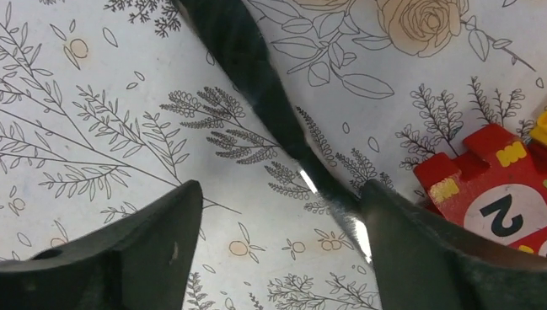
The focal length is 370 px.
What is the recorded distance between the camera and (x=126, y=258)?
79 mm

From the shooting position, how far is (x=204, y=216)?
16.5cm

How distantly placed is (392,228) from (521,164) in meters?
0.059

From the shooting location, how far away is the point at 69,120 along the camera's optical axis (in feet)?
0.507

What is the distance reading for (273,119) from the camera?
0.144 meters

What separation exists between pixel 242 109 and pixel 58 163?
0.087 m

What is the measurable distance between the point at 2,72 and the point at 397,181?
6.63 inches

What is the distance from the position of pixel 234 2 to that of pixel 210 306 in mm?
141

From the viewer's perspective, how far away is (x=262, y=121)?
145 mm

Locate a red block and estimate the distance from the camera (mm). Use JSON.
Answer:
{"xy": [513, 197], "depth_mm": 129}

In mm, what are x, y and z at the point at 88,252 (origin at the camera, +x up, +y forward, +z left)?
(-20, 77, 38)

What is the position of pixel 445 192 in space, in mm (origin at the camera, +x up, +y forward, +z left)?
(-14, 131, -62)

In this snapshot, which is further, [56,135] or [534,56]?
[56,135]

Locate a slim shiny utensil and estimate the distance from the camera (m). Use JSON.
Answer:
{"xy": [252, 61], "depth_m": 0.136}

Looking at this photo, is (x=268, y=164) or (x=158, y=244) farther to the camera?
(x=268, y=164)

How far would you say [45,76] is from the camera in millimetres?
149

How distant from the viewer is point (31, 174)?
166 mm

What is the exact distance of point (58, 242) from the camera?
7.03 inches
